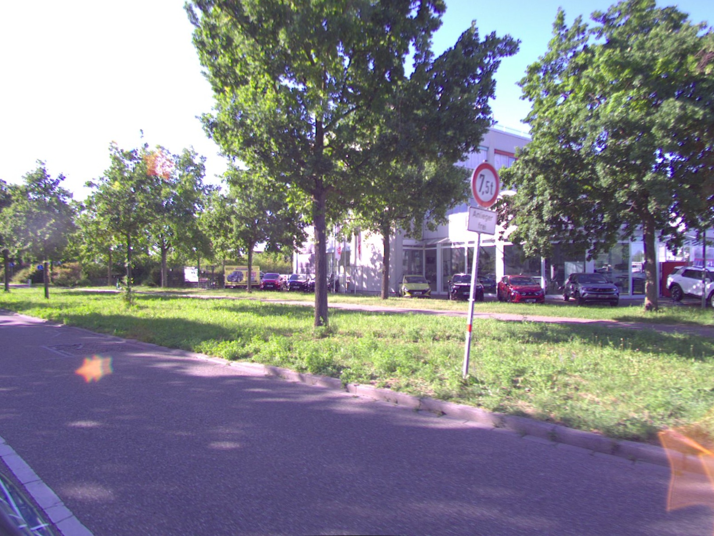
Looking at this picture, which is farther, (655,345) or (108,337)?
(108,337)

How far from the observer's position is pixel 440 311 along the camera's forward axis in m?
18.2

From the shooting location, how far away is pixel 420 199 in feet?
37.6

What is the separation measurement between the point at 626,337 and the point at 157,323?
40.9ft

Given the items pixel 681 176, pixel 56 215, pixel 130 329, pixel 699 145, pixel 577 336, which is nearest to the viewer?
pixel 577 336

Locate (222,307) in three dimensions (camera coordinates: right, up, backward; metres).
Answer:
(-5.81, -1.66, -19.24)

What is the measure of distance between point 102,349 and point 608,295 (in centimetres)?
2039

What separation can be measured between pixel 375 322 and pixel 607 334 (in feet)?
20.2

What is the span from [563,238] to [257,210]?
17.1 metres

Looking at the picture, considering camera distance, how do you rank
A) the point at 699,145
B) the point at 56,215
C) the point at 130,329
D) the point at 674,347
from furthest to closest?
the point at 56,215
the point at 699,145
the point at 130,329
the point at 674,347

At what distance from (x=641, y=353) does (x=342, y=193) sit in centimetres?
720

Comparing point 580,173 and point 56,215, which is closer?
point 580,173

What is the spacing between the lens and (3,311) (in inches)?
813

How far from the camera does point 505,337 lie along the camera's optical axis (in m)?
10.4

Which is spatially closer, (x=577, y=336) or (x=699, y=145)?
(x=577, y=336)

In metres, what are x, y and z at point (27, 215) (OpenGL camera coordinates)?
(-18.76, 2.92, -25.31)

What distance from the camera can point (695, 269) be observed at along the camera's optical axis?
2121cm

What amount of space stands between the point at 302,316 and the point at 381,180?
651cm

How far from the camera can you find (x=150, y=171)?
18.1 meters

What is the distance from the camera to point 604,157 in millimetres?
13269

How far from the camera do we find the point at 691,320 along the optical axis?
522 inches

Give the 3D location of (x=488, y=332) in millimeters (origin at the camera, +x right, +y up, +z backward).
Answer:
(3460, -1641, -11685)

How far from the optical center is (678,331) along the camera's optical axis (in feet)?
34.5
